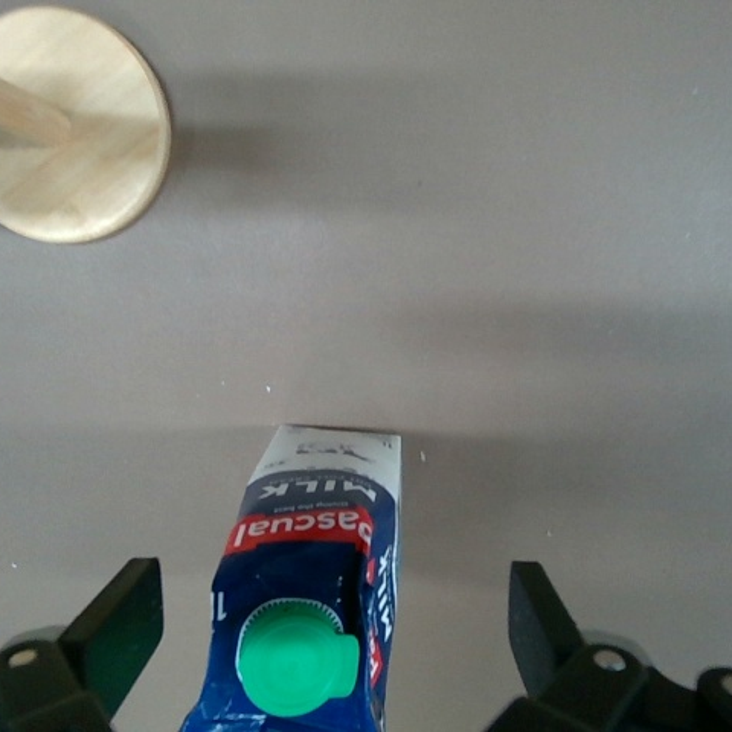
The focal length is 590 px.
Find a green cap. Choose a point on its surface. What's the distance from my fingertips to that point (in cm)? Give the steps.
Where the fingertips would meet: at (335, 596), depth ≈ 16.4 cm
Green cap: at (287, 667), depth ≈ 17.0 cm
Forward = object depth − fingertip depth = 17.0 − 16.4 = 0.6 cm
Right of the fingertips ≈ -1.4 cm
Down from the fingertips ≈ 2.3 cm
Distance = √(forward² + right² + down²) = √(0.6² + (-1.4)² + 2.3²) = 2.8 cm
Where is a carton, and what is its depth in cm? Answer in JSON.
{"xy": [305, 609], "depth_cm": 17.4}
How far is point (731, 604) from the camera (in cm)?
37.8
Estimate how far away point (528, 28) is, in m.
0.323
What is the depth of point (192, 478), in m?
0.369
